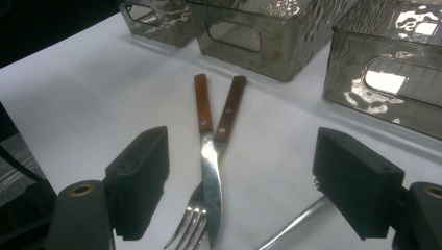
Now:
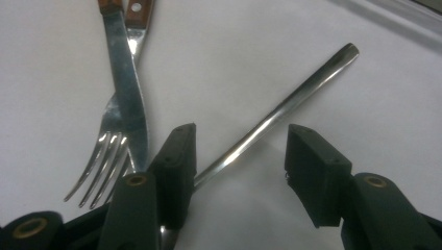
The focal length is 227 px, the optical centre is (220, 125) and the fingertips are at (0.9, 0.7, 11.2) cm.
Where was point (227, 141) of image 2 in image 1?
[279, 224]
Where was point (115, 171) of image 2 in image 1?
[196, 235]
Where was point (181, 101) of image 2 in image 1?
[247, 191]
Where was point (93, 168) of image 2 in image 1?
[182, 228]
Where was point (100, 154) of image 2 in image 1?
[187, 221]
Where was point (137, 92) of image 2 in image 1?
[217, 181]
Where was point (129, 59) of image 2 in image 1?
[214, 160]
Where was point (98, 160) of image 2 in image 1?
[186, 224]
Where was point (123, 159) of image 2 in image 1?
[202, 227]
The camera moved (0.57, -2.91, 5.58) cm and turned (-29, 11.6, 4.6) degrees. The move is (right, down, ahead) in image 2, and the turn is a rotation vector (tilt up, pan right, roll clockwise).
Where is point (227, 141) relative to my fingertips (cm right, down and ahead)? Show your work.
In image 1: (279, 224)
Lens distortion: small
With the camera's turn undone = (279, 224) rotated by (29, -11.6, -4.6) degrees = (231, 99)
Disparity in y = 99 - 141 = -42 px
Pixels from centre = 99 - 125 = -26 px
Depth = (focal length · move down - pixels from centre · move ahead) / disparity = (227 · (-2.91) - (-26) · 5.58) / (-42) = (-660.57 - (-145.08)) / (-42) = -515.49 / (-42) = 12.3 cm
Right of the camera = (x - centre x) · depth / focal length = (227 - 220) · 12.3 / 227 = 0.4 cm
Down from the camera = (y - centre y) · depth / focal length = (141 - 125) · 12.3 / 227 = 0.9 cm
Offset = (right, down, depth) - fingertips = (0.4, 0.9, 12.3) - (0.9, 0.7, 11.2) = (-0.5, 0.2, 1.1) cm
Between the fingers? maybe
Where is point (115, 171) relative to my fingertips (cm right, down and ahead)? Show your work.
In image 1: (196, 235)
Lens distortion: small
With the camera's turn undone = (196, 235) rotated by (29, -11.6, -4.6) degrees = (156, 117)
Disparity in y = 117 - 171 = -54 px
Pixels from centre = 117 - 125 = -8 px
Depth = (focal length · move down - pixels from centre · move ahead) / disparity = (227 · (-2.91) - (-8) · 5.58) / (-54) = (-660.57 - (-44.64)) / (-54) = -615.93 / (-54) = 11.4 cm
Right of the camera = (x - centre x) · depth / focal length = (115 - 220) · 11.4 / 227 = -5.3 cm
Down from the camera = (y - centre y) · depth / focal length = (171 - 125) · 11.4 / 227 = 2.3 cm
Offset = (right, down, depth) - fingertips = (-5.3, 2.3, 11.4) - (0.9, 0.7, 11.2) = (-6.2, 1.6, 0.2) cm
Between the fingers? no
